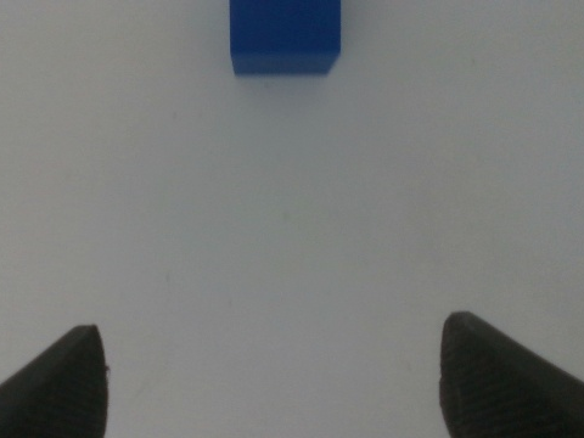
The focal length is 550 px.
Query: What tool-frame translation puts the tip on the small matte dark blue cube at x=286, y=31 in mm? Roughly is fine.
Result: Right by 8 mm, up by 62 mm and forward by 168 mm.
